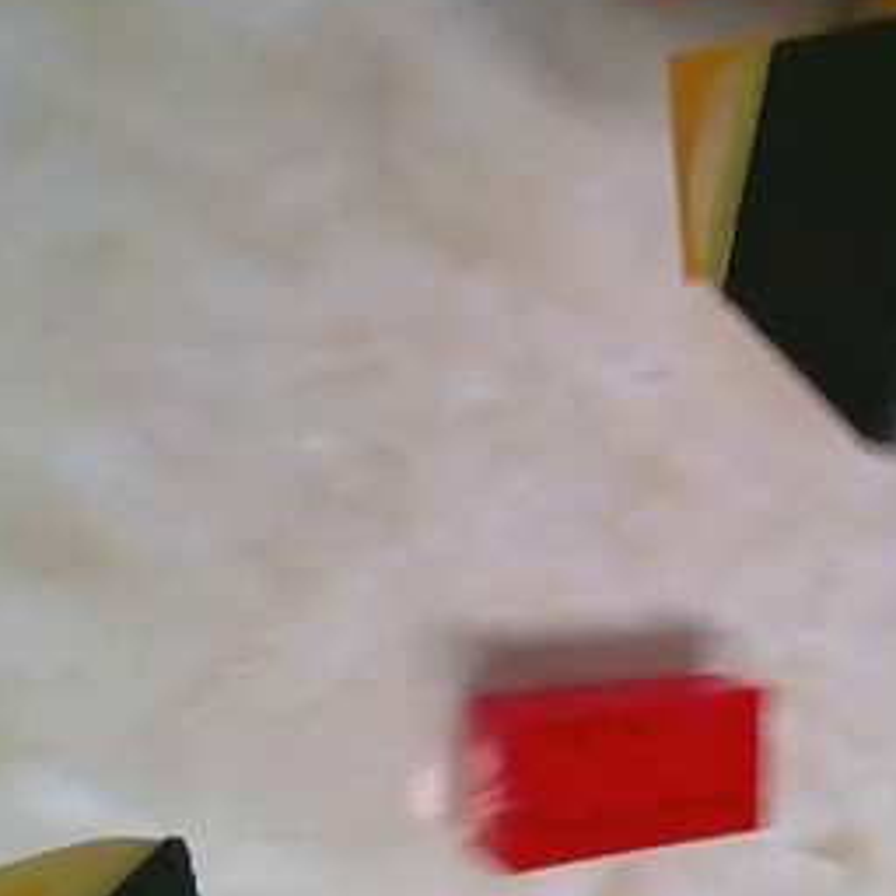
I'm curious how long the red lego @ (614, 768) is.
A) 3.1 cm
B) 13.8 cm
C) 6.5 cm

C) 6.5 cm

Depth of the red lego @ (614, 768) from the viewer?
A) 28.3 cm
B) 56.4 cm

A) 28.3 cm

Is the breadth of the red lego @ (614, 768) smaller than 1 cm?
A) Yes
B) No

B) No

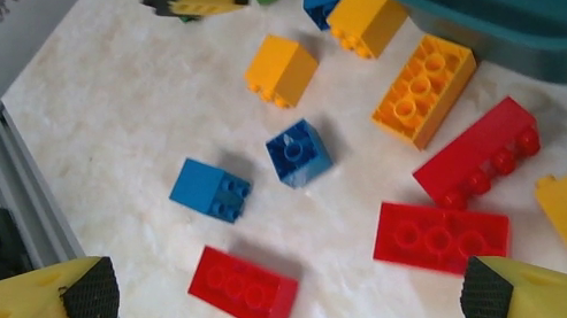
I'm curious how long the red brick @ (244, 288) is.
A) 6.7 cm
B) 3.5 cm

A) 6.7 cm

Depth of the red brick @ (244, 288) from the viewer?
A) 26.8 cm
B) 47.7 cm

A) 26.8 cm

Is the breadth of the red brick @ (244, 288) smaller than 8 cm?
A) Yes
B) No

A) Yes

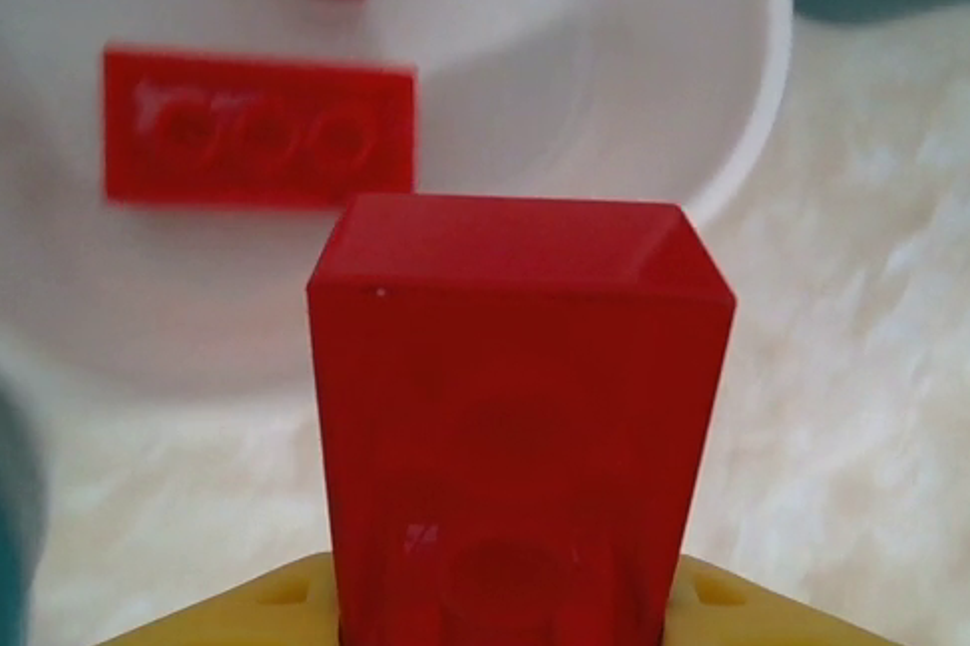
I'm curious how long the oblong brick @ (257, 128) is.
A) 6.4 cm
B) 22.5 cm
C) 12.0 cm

A) 6.4 cm

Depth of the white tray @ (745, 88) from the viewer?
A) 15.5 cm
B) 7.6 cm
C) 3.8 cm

A) 15.5 cm

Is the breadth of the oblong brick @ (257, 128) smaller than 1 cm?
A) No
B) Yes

A) No

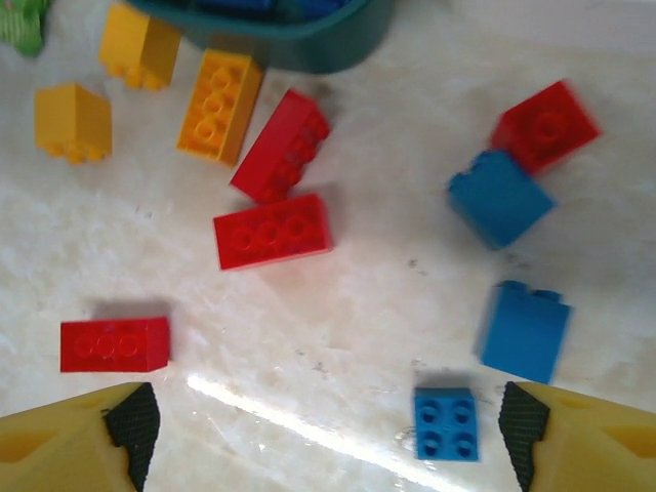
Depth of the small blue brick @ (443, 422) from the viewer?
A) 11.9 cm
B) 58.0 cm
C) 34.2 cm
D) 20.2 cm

D) 20.2 cm

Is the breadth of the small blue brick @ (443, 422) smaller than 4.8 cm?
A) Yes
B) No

A) Yes

